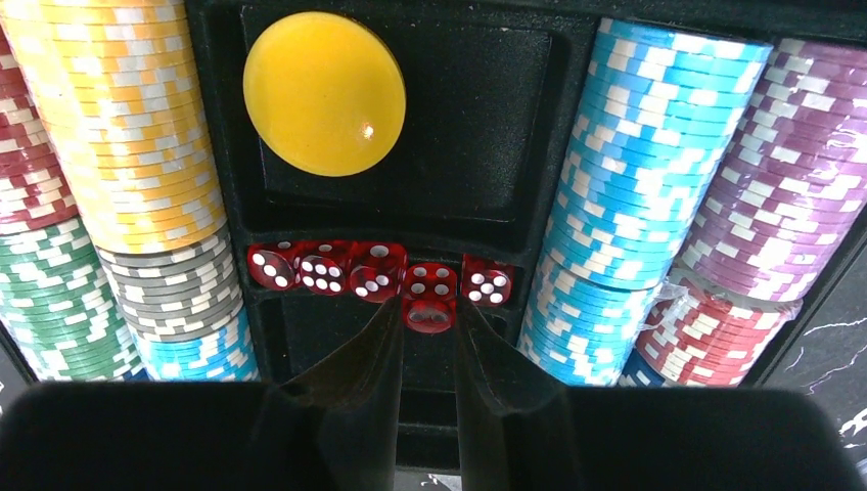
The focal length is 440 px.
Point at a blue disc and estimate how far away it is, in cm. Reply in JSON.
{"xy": [744, 50], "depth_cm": 9.4}
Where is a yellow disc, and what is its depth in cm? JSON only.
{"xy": [323, 81], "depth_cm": 13.1}
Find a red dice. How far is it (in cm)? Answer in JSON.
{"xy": [380, 258], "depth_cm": 15.4}
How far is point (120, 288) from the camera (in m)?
0.136
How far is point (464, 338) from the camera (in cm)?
10.7
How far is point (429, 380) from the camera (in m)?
0.211
